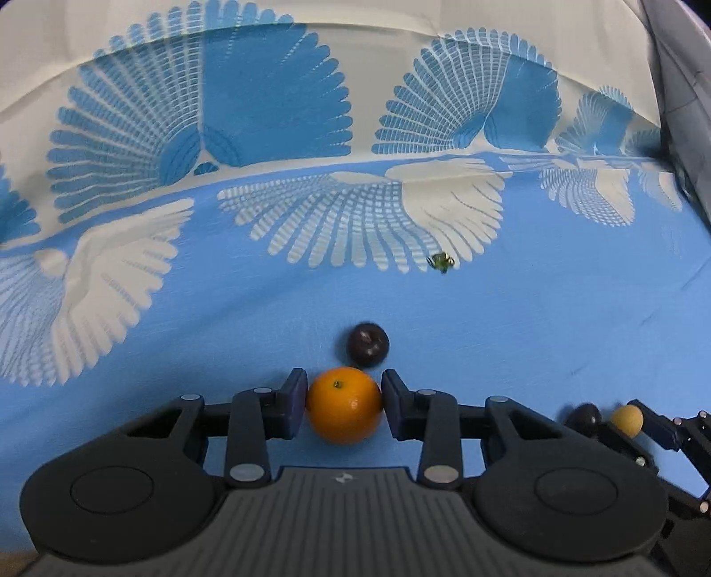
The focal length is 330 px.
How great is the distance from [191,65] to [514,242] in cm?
30.0

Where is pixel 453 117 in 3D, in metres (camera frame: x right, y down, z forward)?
(0.113, -0.189, 0.299)

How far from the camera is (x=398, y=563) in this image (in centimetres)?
3.7

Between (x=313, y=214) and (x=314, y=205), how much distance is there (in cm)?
1.1

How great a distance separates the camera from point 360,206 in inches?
10.23

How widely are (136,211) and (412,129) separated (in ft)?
0.883

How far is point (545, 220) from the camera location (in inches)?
11.02

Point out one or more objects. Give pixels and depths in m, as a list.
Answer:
- plums [368, 345]: 0.179 m
- blue cloth [533, 320]: 0.216 m
- orange [344, 405]: 0.129 m

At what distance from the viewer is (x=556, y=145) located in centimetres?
36.8

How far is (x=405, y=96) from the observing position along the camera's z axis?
267 millimetres

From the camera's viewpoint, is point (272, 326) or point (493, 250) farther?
point (493, 250)

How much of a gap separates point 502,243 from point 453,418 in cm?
21.4

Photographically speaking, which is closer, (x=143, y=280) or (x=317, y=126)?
(x=143, y=280)

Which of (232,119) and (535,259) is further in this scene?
(535,259)

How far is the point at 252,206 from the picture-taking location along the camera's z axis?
0.819 feet

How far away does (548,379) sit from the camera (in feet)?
0.626

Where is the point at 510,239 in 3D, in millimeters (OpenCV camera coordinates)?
(143, -50, 259)

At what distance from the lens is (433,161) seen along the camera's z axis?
0.309m
